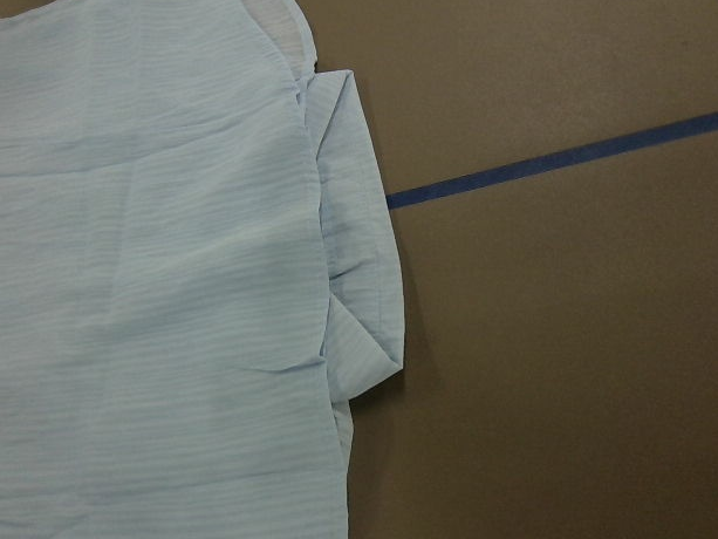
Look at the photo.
Of the point at (299, 77) and the point at (315, 442), the shallower in depth is the point at (315, 442).
The vector from the point at (637, 54) to the point at (164, 441) has a length of 34.6 cm.
The point at (326, 522) is at a depth of 27.0 cm.
Looking through the camera, the point at (164, 441) is about 30.9 cm away.
The distance between the lens and the point at (467, 94) is 32.7 cm.
The range from the camera to the point at (472, 279) is 29.0 cm.
From the lens, the point at (637, 54) is about 30.4 cm away.
